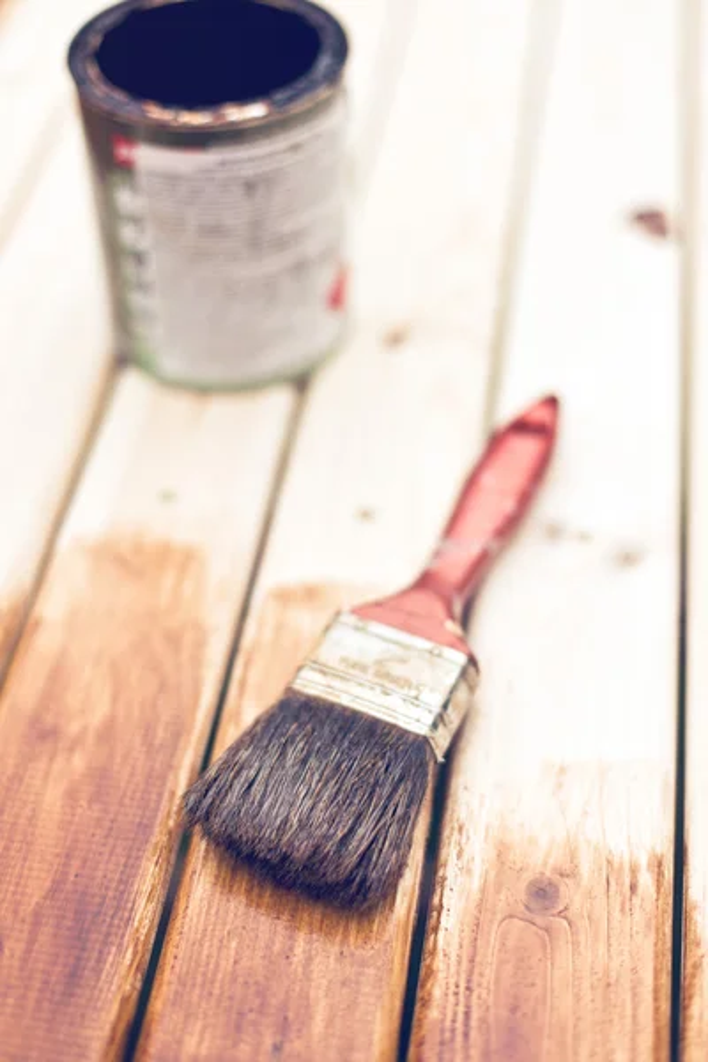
Need to know how long the metal ferrule near 392,678 is before moving on.
(A) 4.8 centimeters
(B) 2.6 centimeters
(C) 9.0 centimeters
(D) 16.7 centimeters
(A)
Compute the depth of the red brush handle near 475,530 in camera coordinates.
(A) 33.5 centimeters
(B) 60.6 centimeters
(B)
What depth does the camera see the paintbrush at?
(A) 78.0 centimeters
(B) 112.0 centimeters
(C) 54.3 centimeters
(D) 37.8 centimeters
(C)
